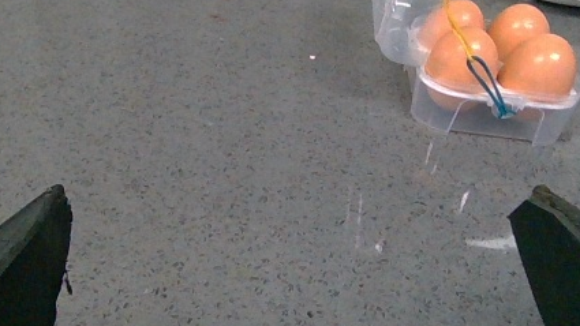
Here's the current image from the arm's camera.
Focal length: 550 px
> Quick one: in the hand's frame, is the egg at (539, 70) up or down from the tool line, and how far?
0.078 m down
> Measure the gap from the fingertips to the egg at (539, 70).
~0.274 m
